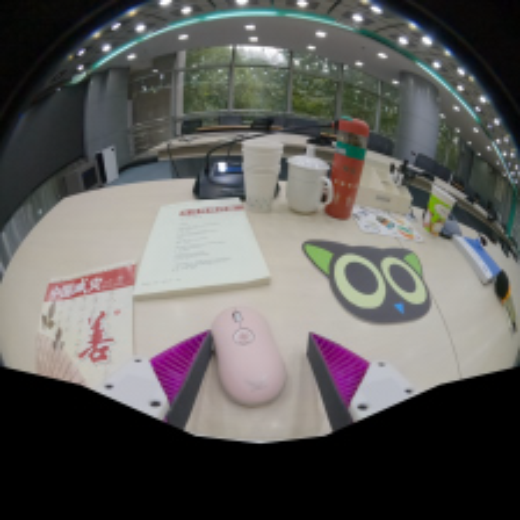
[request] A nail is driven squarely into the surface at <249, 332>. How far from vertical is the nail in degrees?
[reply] Approximately 10°
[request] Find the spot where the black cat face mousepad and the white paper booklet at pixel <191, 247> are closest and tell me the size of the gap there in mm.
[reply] Approximately 73 mm
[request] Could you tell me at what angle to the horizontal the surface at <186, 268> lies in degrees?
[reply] Approximately 1°
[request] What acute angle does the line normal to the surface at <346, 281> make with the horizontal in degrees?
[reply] Approximately 89°
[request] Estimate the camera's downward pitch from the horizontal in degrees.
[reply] Approximately 41°
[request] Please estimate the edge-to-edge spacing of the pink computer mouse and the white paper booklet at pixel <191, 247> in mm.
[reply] Approximately 58 mm
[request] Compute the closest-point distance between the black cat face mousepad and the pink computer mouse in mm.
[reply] Approximately 116 mm
